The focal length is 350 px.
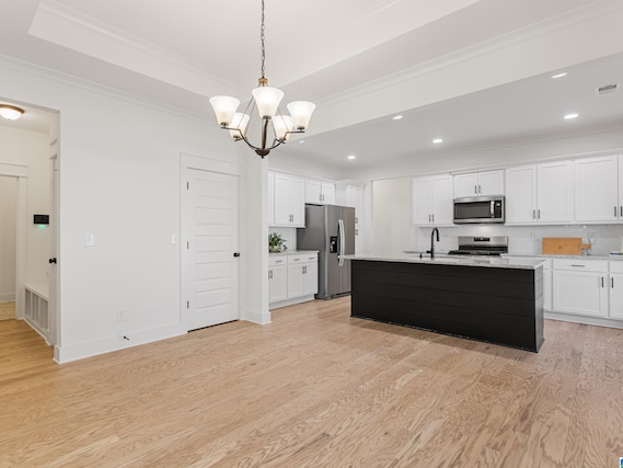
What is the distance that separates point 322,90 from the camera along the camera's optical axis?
12.1 ft

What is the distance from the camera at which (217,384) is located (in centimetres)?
278

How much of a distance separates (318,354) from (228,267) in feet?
6.22

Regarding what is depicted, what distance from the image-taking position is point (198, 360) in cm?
330

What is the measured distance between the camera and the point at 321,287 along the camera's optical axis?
21.3ft

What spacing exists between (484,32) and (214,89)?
2.66 metres

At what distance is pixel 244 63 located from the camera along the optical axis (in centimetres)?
356

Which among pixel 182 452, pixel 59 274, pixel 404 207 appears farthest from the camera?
pixel 404 207

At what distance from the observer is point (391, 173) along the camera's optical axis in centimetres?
707

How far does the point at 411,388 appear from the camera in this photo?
8.98 feet

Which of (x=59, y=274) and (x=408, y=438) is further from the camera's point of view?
(x=59, y=274)

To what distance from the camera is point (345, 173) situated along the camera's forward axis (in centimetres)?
777

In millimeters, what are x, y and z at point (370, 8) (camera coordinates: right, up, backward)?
(465, 1791, -2771)

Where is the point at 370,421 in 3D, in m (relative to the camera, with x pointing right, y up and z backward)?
(0.38, -1.21, -2.26)

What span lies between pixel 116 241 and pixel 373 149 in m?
4.38

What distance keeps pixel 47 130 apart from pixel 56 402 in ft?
13.8

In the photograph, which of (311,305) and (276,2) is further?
(311,305)

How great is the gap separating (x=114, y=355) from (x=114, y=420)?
136 cm

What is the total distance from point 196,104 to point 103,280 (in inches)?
86.4

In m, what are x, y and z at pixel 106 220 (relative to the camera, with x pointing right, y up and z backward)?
(-2.14, 0.14, -3.51)

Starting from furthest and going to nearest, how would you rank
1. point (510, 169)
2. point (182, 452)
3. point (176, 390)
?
point (510, 169), point (176, 390), point (182, 452)

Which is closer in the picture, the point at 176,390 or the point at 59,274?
the point at 176,390

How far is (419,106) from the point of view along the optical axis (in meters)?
3.29
